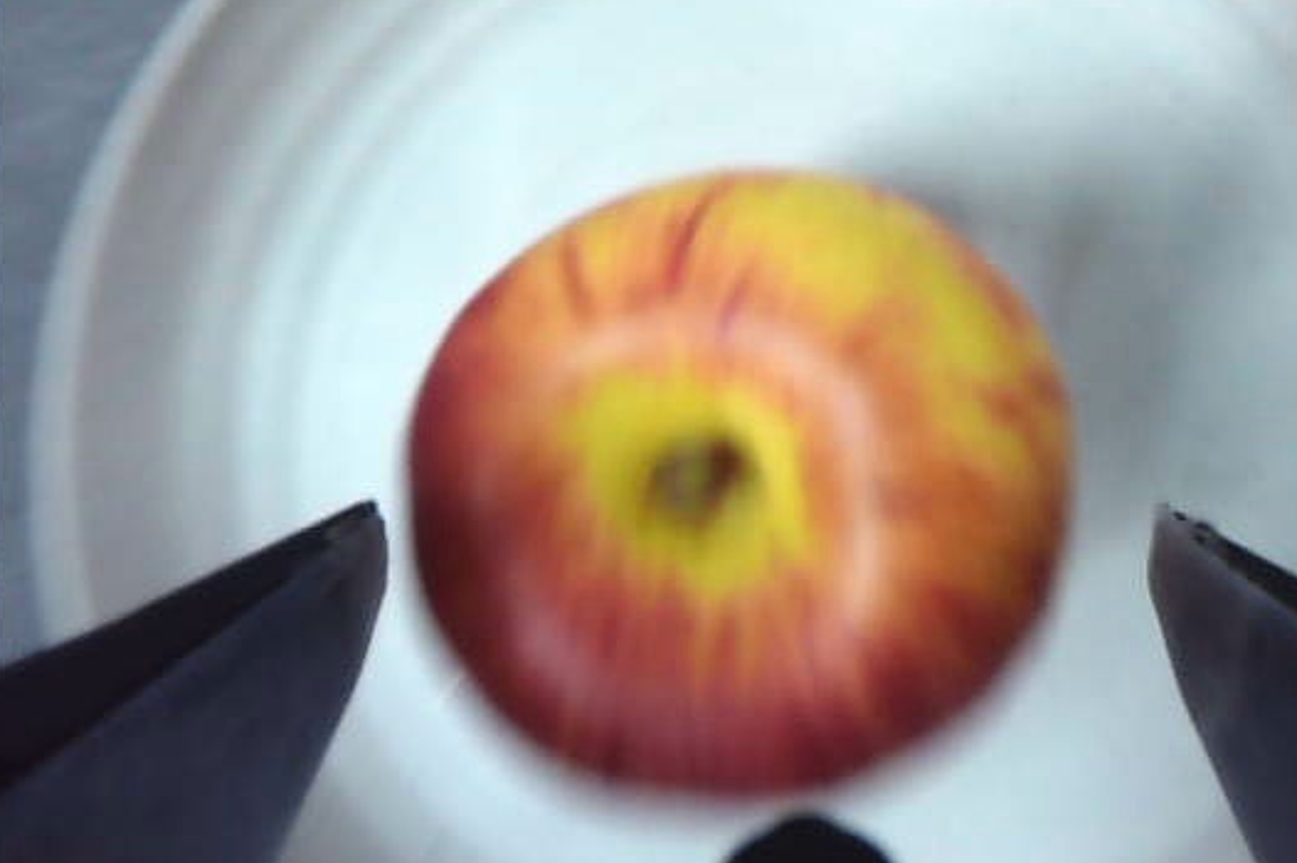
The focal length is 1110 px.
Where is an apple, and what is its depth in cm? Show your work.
Position in the image: (738, 445)
Opposite edges: (410, 482), (1068, 482)
Size in pixels = 1068 - 410 = 658 px
Actual size ≈ 6.0 cm
Depth = focal length × actual size / size in pixels = 1110 × 6.0 / 658 = 10.1 cm
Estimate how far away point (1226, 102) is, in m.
0.164
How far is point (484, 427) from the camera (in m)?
0.098
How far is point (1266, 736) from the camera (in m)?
0.109
